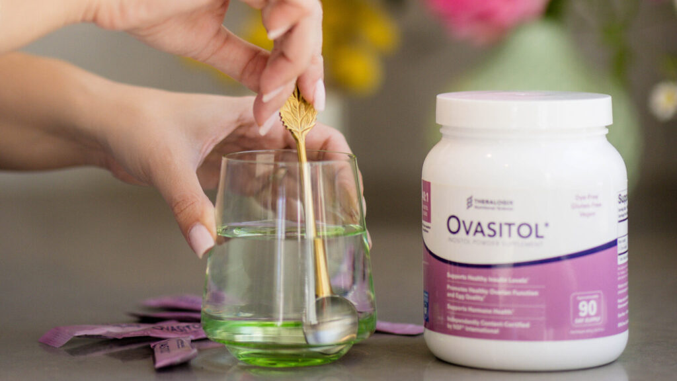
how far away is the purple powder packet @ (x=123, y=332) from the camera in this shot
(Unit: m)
0.784
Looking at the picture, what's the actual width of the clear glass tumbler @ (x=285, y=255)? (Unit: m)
0.082
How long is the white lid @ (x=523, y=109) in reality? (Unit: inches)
3.5
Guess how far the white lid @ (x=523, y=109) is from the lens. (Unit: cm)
67.7
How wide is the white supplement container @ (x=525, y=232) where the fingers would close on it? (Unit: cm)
10.3
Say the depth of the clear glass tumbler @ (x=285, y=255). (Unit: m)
0.687
